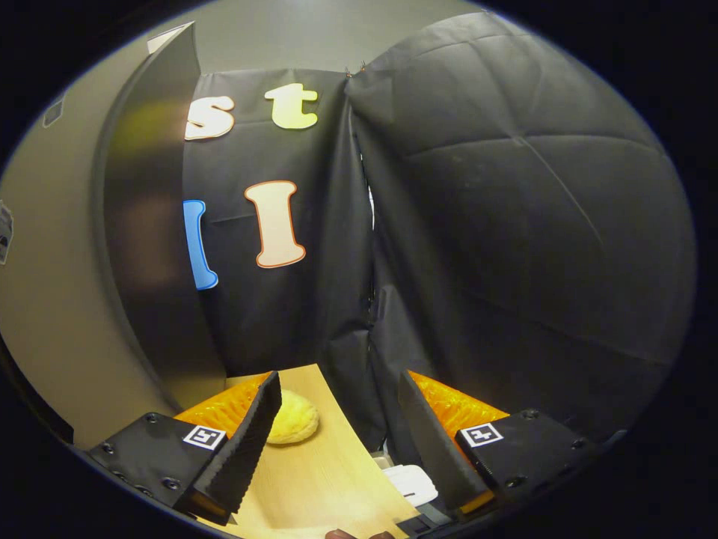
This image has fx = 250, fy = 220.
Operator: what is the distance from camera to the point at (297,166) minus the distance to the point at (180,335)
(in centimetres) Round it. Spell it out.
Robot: Forty centimetres
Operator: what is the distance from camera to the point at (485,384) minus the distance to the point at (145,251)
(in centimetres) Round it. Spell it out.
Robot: Twenty-six centimetres
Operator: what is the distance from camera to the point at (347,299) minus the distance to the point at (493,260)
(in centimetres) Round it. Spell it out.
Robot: Thirty-eight centimetres
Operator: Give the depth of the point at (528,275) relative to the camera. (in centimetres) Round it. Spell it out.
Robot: Thirty-seven centimetres
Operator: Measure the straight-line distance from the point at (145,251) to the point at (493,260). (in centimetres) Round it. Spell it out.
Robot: Sixty-one centimetres
